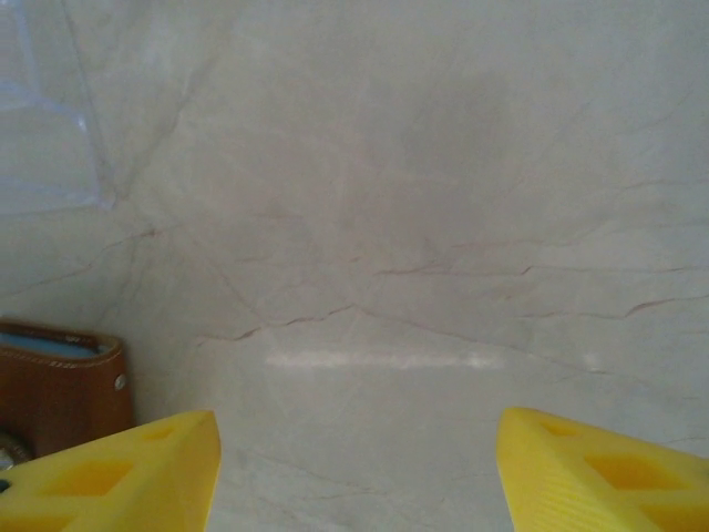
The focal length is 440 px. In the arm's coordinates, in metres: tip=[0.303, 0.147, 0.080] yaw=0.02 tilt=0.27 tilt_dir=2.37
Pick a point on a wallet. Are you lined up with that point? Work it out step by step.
Wallet: at (64, 390)
Going straight down, the gripper lands at: (390, 315)
Gap right in the picture ≈ -0.133 m
Gap up in the picture ≈ -0.034 m
Picture right, in the arm's axes = (cos(yaw), sin(yaw)) = (cos(0.02), sin(0.02)) = (1.000, 0.020)
Picture up, in the arm's axes = (-sin(yaw), cos(yaw)) = (-0.020, 1.000)
Move = gap right × picture right + gap up × picture up = -0.133 × (1.000, 0.020) + (-0.034) × (-0.020, 1.000) = (-0.132, -0.037) m
New position = tip + move = (0.303, 0.147) + (-0.132, -0.037) = (0.171, 0.110) m
Distance to move = √((-0.132)² + (-0.037)²) = 0.137 m
Lined up (within 0.02 m)? 0.137 ≥ 0.02, so no
